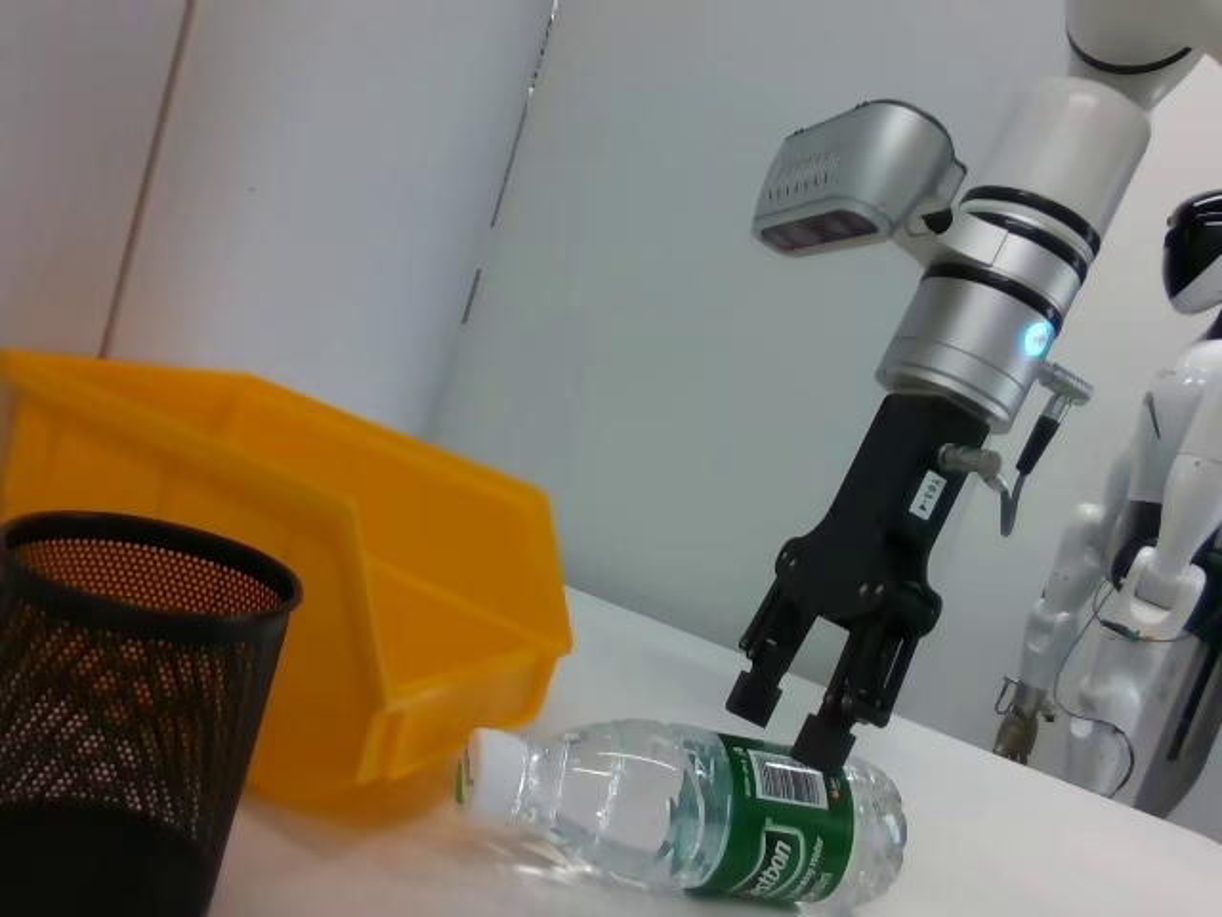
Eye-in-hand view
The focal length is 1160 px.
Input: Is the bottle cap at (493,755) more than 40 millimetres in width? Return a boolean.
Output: false
